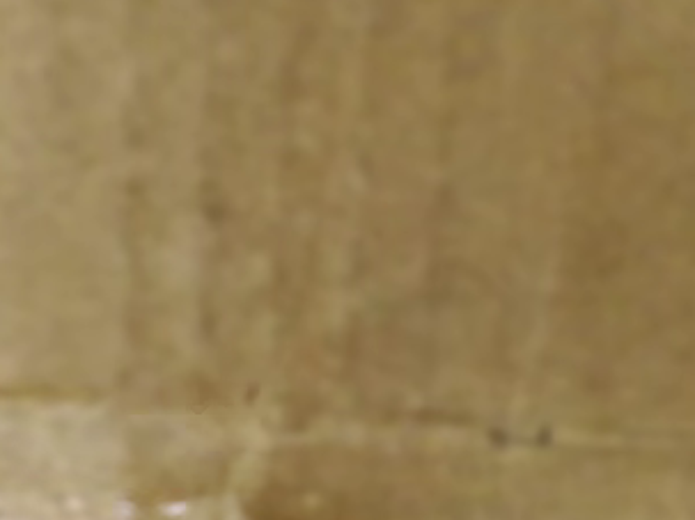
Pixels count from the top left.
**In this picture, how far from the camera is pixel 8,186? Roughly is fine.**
11cm

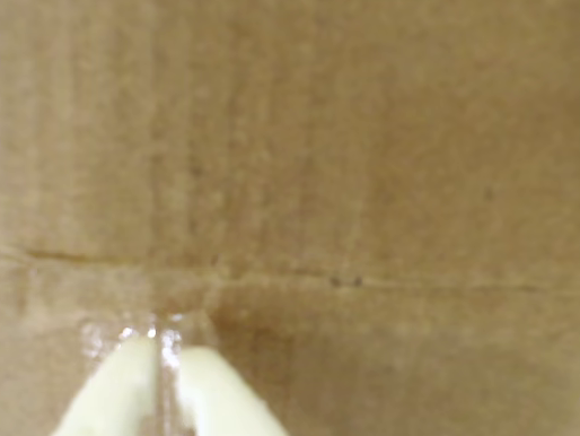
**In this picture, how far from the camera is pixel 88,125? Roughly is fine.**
10cm

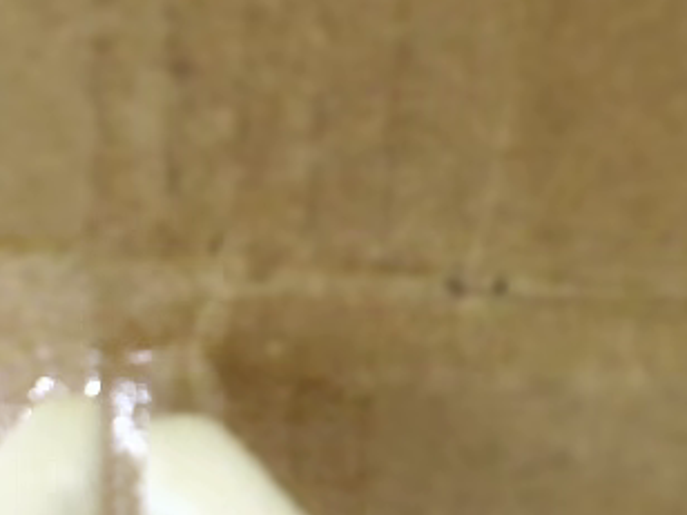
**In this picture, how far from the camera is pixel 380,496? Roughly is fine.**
11cm

